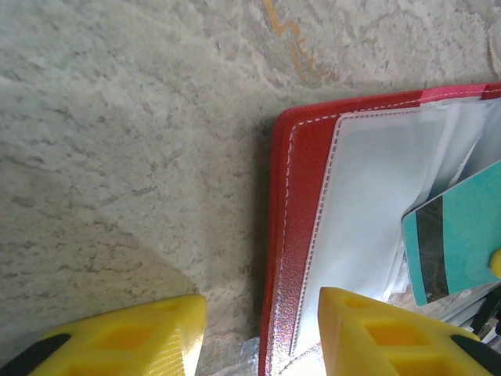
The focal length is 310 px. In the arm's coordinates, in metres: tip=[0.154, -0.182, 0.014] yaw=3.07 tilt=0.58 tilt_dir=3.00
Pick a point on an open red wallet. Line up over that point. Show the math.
Open red wallet: pixel (282, 235)
Spot straight below the gripper: (245, 288)
Gap right in the image ≈ 0.007 m
Gap up in the image ≈ 0.023 m
Image right, in the arm's axes = (cos(yaw), sin(yaw)) = (cos(3.07), sin(3.07)) = (-0.997, 0.072)
Image up, in the arm's axes = (-sin(yaw), cos(yaw)) = (-0.072, -0.997)
Move = gap right × image right + gap up × image up = 0.007 × (-0.997, 0.072) + 0.023 × (-0.072, -0.997) = (-0.009, -0.022) m
Target = tip + move = (0.154, -0.182) + (-0.009, -0.022) = (0.145, -0.204) m
Length of the move = √((-0.009)² + (-0.022)²) = 0.024 m
Lined up already (within 0.02 m)? 0.024 ≥ 0.02, so no
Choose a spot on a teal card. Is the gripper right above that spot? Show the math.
Teal card: pixel (462, 231)
Spot straight below the gripper: (245, 288)
Gap right in the image ≈ 0.110 m
Gap up in the image ≈ -0.012 m, after correcting for the viewing angle (in raw pixels, the point is above the landing spot)
Image right, in the arm's axes = (cos(yaw), sin(yaw)) = (cos(3.07), sin(3.07)) = (-0.997, 0.072)
Image up, in the arm's axes = (-sin(yaw), cos(yaw)) = (-0.072, -0.997)
Move = gap right × image right + gap up × image up = 0.110 × (-0.997, 0.072) + (-0.012) × (-0.072, -0.997) = (-0.109, 0.020) m
Target = tip + move = (0.154, -0.182) + (-0.109, 0.020) = (0.045, -0.162) m
Length of the move = √((-0.109)² + 0.020²) = 0.111 m
Lined up (within 0.02 m)? 0.111 ≥ 0.02, so no
